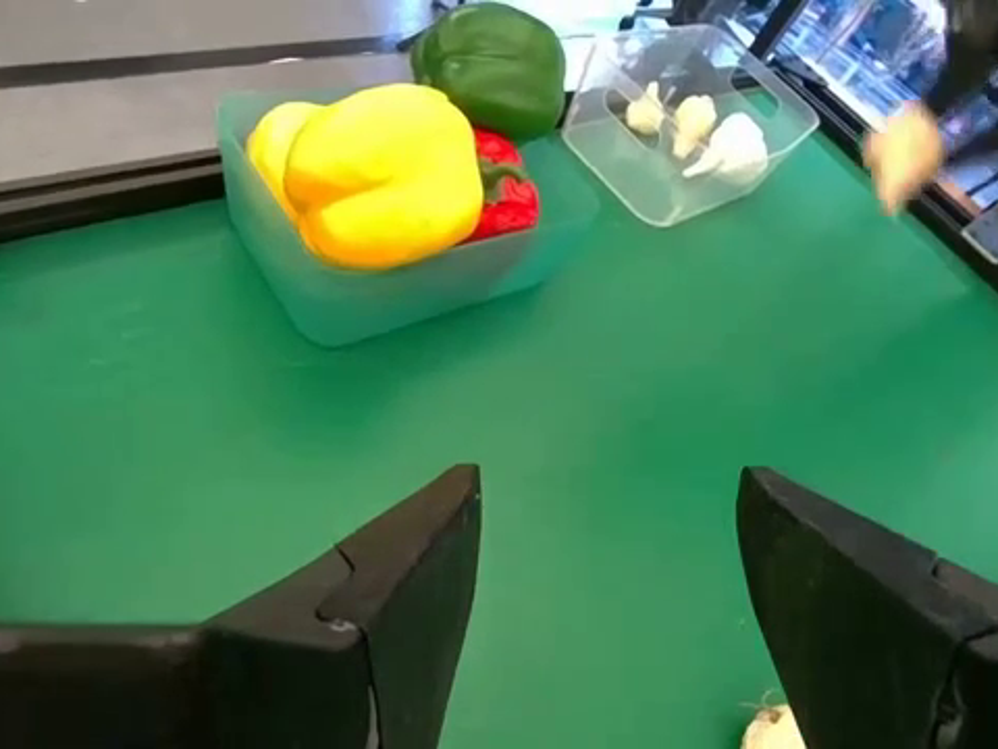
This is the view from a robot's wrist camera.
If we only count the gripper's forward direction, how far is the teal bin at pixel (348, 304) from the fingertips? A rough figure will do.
About 0.22m.
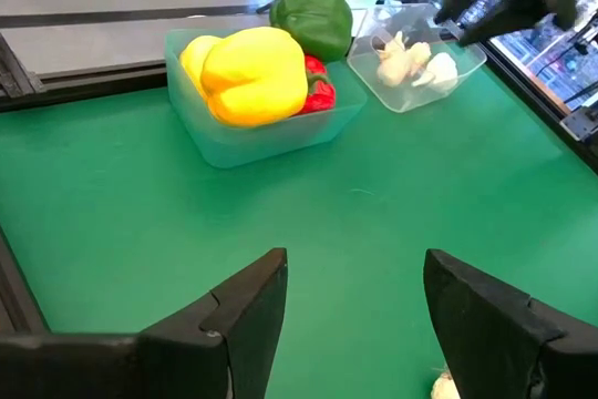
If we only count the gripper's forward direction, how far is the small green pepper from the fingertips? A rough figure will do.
About 0.30m.
